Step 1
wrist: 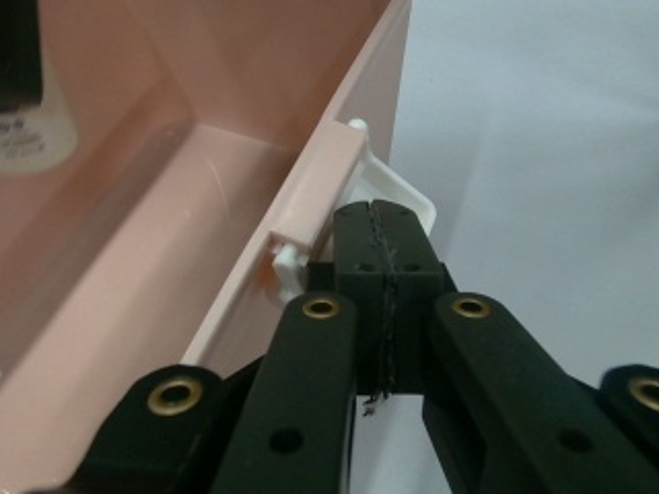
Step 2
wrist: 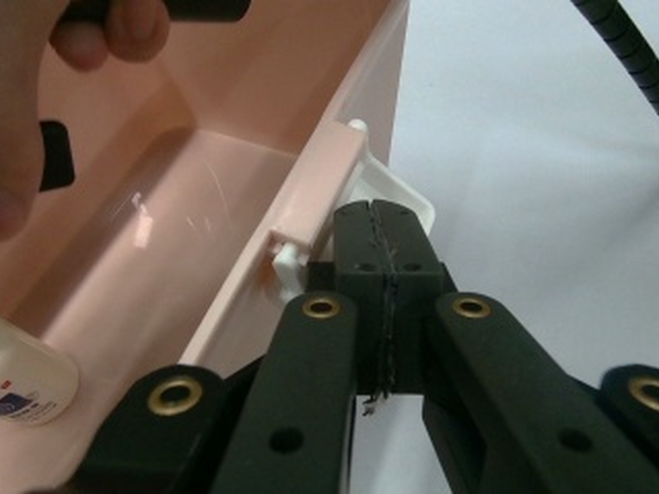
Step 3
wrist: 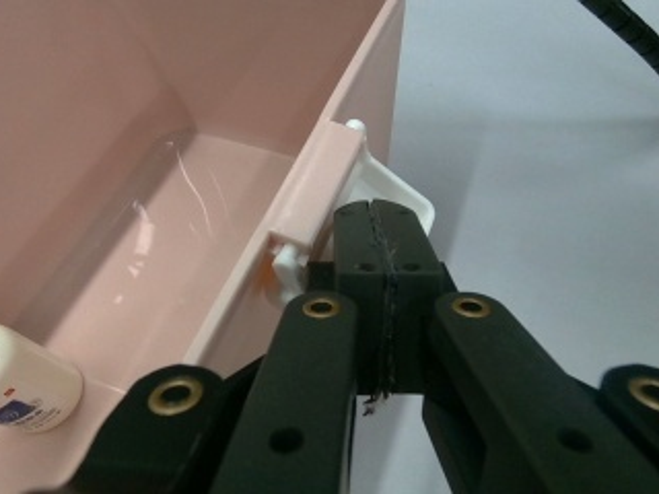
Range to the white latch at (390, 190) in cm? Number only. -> 10.6
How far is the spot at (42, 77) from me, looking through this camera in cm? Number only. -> 20.1
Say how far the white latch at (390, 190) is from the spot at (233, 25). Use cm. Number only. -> 14.8
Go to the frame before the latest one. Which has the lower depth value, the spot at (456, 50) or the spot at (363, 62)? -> spot at (363, 62)
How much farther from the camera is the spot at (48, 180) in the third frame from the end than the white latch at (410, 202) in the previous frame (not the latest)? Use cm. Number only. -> 11.3
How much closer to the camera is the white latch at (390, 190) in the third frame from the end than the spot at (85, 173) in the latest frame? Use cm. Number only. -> 13.5
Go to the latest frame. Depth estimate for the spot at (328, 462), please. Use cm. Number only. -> 4.9
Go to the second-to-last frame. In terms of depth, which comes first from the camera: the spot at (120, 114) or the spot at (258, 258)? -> spot at (258, 258)
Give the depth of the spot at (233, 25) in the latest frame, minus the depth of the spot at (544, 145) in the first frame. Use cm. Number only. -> -5.2
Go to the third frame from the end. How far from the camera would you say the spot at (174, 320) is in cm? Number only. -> 21.4
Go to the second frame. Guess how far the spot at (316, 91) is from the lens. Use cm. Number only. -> 22.0
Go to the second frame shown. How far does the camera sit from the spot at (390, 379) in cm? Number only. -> 8.2
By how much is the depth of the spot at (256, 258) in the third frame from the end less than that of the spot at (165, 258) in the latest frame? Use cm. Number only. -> 15.7
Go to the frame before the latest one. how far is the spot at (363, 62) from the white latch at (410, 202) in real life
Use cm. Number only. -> 3.5
